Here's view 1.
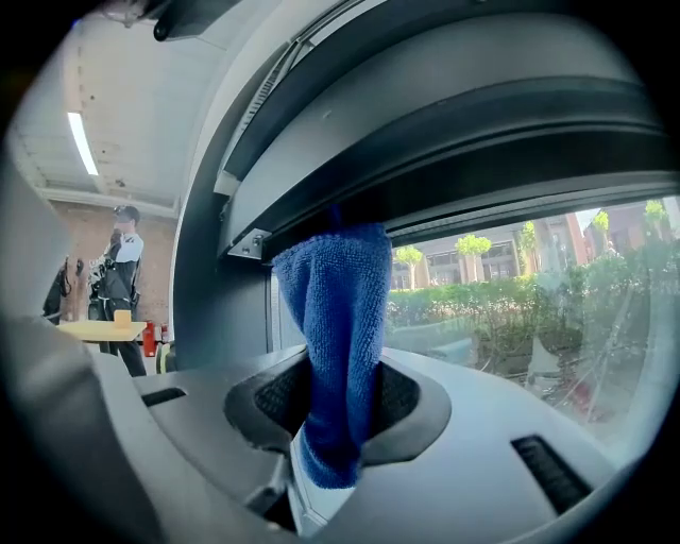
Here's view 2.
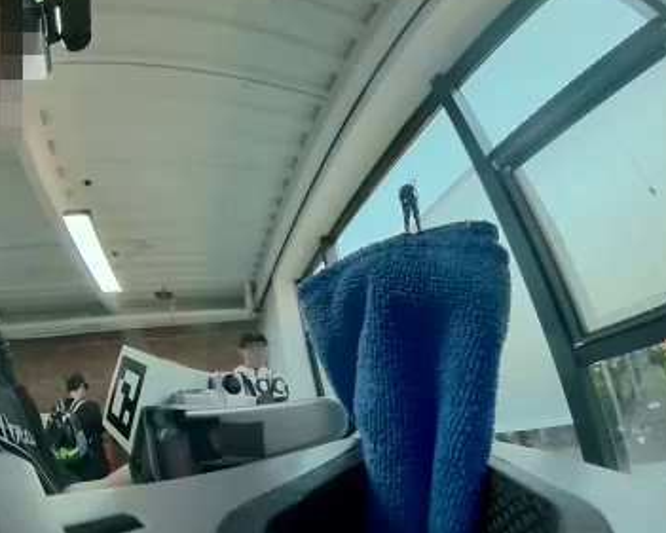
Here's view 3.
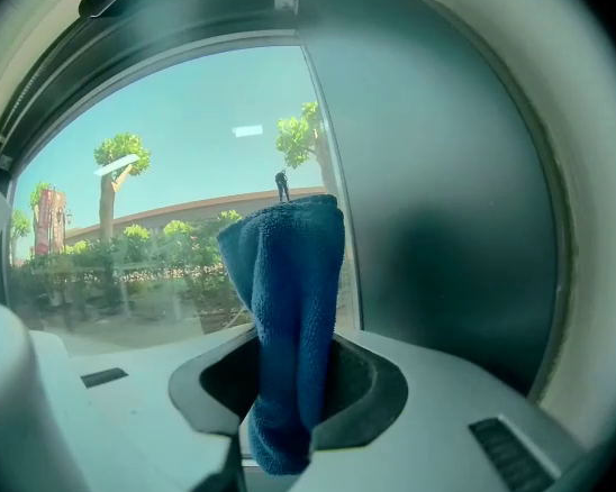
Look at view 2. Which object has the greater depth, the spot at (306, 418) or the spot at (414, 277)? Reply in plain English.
Between the spot at (306, 418) and the spot at (414, 277), the object deeper in the scene is the spot at (306, 418).
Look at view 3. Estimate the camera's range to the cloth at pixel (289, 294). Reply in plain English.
The cloth at pixel (289, 294) appears at a camera distance of 7.8 centimeters.
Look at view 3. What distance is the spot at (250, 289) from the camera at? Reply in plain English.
The spot at (250, 289) is at a depth of 8.9 centimeters.
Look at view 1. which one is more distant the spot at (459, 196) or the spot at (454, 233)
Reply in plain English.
For the spot at (459, 196) versus the spot at (454, 233), the deeper object is the spot at (454, 233).
